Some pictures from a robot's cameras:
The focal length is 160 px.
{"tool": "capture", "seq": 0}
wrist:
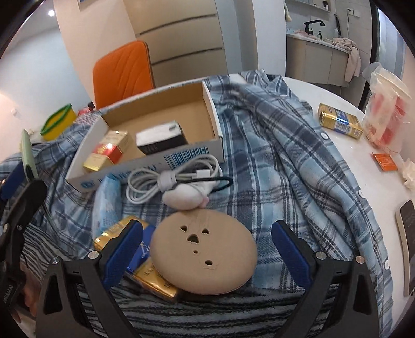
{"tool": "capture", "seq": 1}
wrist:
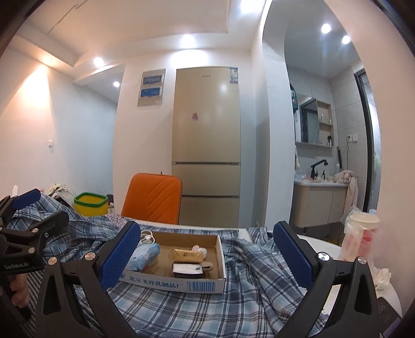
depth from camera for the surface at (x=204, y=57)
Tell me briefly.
Around 62.2 inches.
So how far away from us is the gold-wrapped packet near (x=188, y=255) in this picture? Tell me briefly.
9.4 inches or so.
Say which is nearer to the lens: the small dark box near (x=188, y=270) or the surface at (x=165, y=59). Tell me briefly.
The small dark box near (x=188, y=270) is the nearer one.
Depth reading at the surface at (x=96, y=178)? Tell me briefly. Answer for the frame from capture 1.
The depth is 106.9 inches.
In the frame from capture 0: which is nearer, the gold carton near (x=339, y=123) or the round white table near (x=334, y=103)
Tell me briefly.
The gold carton.
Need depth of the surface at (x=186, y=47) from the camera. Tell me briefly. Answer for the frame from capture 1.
Roughly 60.8 inches from the viewpoint.
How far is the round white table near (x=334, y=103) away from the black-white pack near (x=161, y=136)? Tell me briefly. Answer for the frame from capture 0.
The distance is about 14.8 inches.
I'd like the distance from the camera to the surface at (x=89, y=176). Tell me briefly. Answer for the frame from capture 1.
Maybe 99.7 inches.
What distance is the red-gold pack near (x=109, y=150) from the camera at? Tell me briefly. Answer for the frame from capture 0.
About 8.4 inches.
